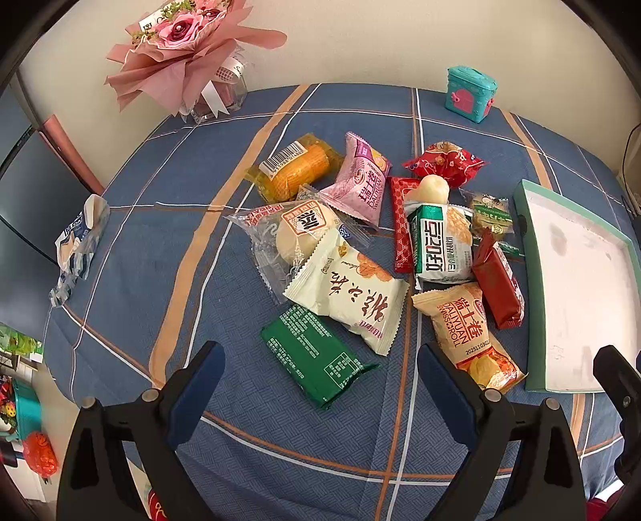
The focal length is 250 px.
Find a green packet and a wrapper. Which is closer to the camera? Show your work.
Green packet: pixel (321, 364), depth ≈ 16.2 cm
Wrapper: pixel (308, 160), depth ≈ 23.4 cm
Comparison: 16.2 < 23.4
Closer: green packet
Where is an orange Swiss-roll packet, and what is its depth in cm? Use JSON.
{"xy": [455, 310], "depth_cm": 15.5}
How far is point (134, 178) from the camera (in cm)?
36.8
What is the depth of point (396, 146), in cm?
28.0
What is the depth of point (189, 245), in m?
0.26
